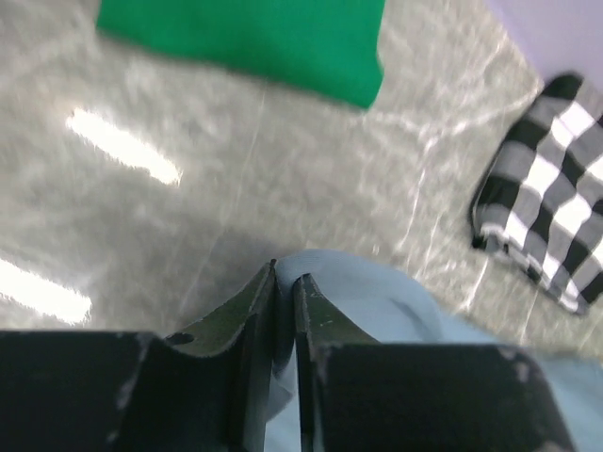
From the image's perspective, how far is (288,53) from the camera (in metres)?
0.256

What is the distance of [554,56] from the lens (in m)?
0.391

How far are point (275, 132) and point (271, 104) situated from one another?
22 mm

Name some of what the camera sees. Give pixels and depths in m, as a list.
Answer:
- blue cloth (378, 302): 0.298 m

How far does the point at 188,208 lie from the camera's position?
0.890 feet

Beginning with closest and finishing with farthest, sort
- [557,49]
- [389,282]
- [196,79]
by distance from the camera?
[196,79] < [389,282] < [557,49]

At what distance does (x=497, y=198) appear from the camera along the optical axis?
0.365 m

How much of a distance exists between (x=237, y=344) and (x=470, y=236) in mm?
380

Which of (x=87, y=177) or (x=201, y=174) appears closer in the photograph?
(x=87, y=177)

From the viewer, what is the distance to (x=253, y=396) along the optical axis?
0.076 metres

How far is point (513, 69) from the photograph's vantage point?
0.395 m

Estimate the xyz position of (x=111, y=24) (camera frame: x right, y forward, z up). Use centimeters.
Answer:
(-11.4, 22.0, 12.4)

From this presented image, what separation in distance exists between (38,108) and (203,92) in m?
0.104

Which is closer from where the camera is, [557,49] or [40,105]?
[40,105]

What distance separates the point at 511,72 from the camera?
395 millimetres

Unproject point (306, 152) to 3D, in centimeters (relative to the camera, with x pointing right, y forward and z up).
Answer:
(0.5, 30.5, 6.3)

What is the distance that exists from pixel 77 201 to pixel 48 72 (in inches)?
3.17

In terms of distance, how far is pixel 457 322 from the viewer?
0.394m
